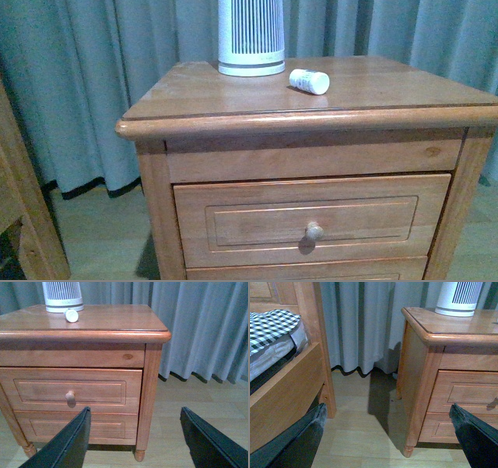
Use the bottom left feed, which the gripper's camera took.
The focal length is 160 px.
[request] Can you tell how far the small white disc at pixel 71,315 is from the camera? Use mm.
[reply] It's 441 mm away.
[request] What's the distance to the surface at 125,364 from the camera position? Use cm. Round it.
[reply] The surface at 125,364 sits about 43 cm away.
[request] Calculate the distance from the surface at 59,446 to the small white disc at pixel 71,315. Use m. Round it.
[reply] approx 0.43 m
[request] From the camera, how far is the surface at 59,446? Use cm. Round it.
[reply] 7 cm, roughly.
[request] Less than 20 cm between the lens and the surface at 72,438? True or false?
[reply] true
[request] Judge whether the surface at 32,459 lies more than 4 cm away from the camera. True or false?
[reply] true
